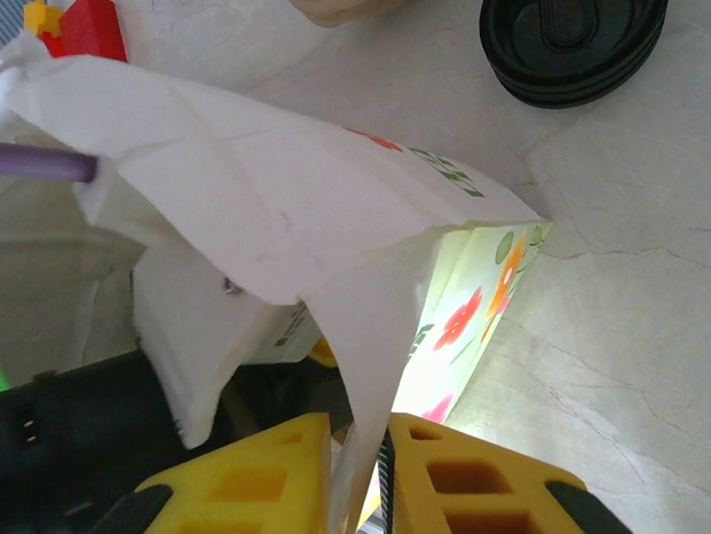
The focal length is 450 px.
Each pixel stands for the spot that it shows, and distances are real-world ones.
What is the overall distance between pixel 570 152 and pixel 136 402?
0.27m

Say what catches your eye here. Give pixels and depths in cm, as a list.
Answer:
- takeout coffee [574,37]: 24.8 cm

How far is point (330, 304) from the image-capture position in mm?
71

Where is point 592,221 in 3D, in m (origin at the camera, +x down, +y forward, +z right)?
(-0.028, 0.277, 0.146)

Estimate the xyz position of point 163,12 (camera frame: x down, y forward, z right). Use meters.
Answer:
(-0.266, 0.463, -0.201)

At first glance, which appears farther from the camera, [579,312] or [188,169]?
[579,312]

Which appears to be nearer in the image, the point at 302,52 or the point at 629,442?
the point at 629,442

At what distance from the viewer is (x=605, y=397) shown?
11.04 inches

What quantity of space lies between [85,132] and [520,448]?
0.32 meters

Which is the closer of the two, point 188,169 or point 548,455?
point 188,169

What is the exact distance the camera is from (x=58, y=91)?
3.64 inches

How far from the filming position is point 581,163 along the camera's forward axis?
27.8cm

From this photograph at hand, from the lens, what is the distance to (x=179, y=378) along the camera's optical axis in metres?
0.13

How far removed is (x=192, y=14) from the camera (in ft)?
1.45

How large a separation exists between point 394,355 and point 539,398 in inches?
10.28

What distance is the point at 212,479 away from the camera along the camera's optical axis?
0.07 m

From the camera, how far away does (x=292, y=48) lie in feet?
1.25

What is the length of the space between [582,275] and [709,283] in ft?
0.21
